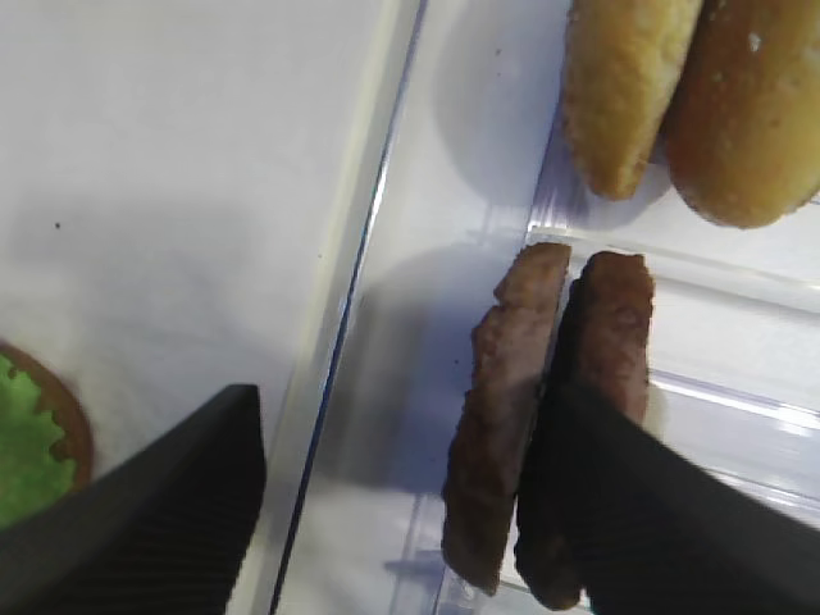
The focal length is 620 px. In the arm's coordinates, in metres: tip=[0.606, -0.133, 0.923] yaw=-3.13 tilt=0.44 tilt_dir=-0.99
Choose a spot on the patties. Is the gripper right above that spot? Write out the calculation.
Patties: at (545, 415)
Spot straight below the gripper: (481, 353)
Offset right in the picture ≈ 0.025 m
Offset up in the picture ≈ -0.002 m
Picture right, in the arm's axes = (cos(yaw), sin(yaw)) = (cos(-3.13), sin(-3.13)) = (-1.000, -0.012)
Picture up, in the arm's axes = (-sin(yaw), cos(yaw)) = (0.012, -1.000)
Move = offset right * picture right + offset up * picture up = 0.025 * (-1.000, -0.012) + (-0.002) * (0.012, -1.000) = (-0.025, 0.002) m
Goal = tip + move = (0.606, -0.133) + (-0.025, 0.002) = (0.581, -0.131) m
Distance to move = sqrt((-0.025)^2 + 0.002^2) = 0.025 m
Lined up (within 0.02 m)? 0.025 >= 0.02, so no
